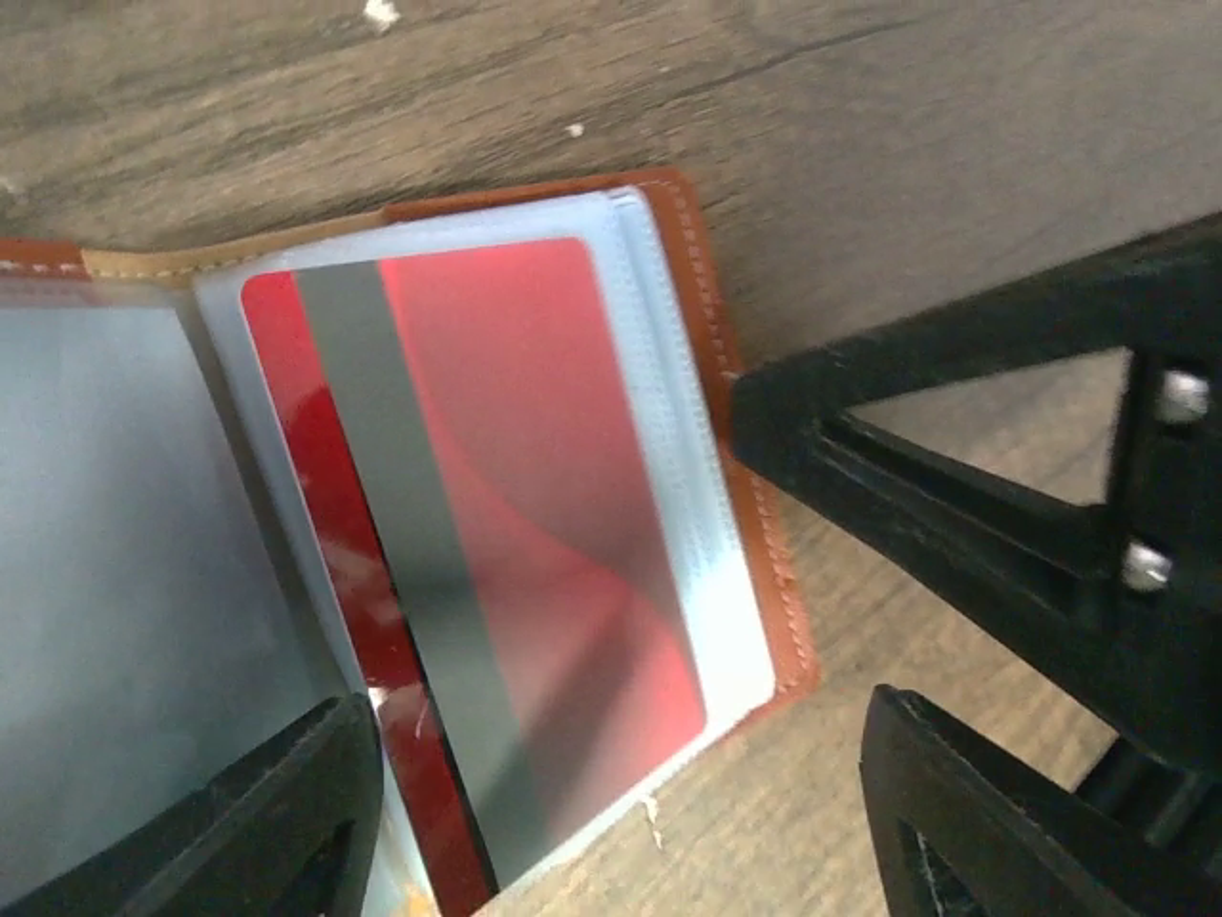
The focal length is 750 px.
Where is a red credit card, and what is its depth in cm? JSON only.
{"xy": [447, 383], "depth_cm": 10.7}
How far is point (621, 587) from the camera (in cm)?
12.2
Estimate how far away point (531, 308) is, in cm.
11.4
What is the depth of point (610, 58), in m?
0.133
